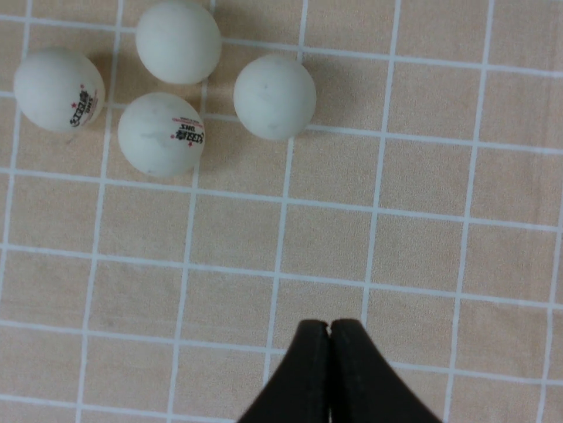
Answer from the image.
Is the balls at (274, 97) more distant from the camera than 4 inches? yep
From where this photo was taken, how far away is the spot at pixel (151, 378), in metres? That's 0.29 metres.
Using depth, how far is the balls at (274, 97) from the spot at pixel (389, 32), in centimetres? approx 8 centimetres
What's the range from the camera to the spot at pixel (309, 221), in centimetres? 28 centimetres, roughly.
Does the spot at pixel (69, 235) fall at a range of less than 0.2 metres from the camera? nope
